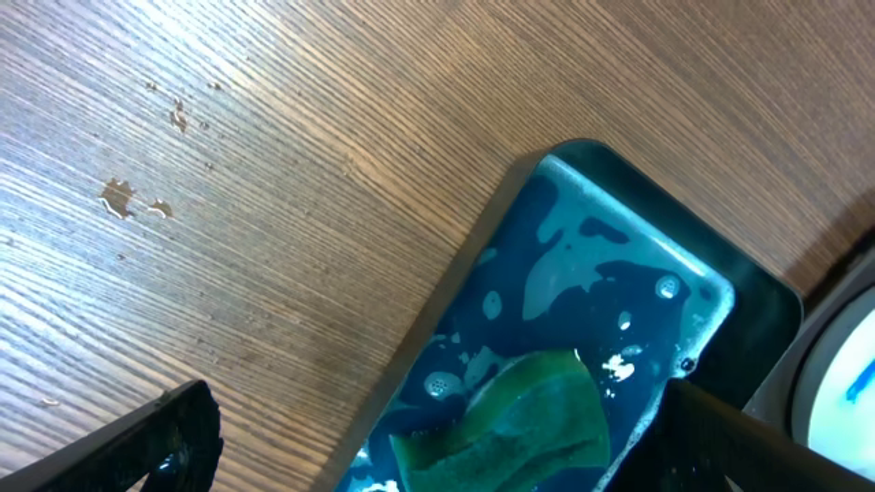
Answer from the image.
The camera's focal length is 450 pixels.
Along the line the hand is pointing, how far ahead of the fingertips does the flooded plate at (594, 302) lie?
It's 14.0 centimetres.
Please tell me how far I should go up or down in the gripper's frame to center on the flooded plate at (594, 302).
Go 6.6 centimetres down.
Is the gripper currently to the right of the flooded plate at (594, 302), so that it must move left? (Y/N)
N
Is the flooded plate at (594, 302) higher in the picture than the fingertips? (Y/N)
Y.
